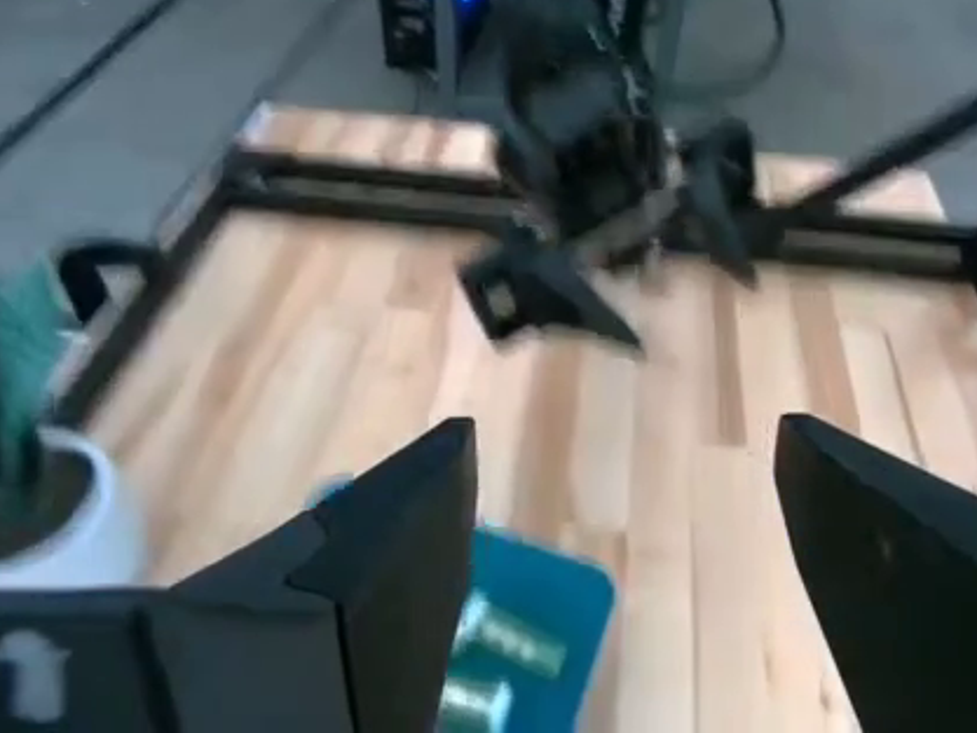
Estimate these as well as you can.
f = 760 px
Q1. Still short of the basket at 525,596 after the jaws advance 100 millimetres straight ahead?
A: Yes
B: No
A1. A

Q2. alignment move for the basket at 525,596?
A: right by 35 millimetres and up by 254 millimetres
B: left by 35 millimetres and up by 254 millimetres
C: left by 35 millimetres and down by 254 millimetres
D: right by 35 millimetres and down by 254 millimetres
A2. C

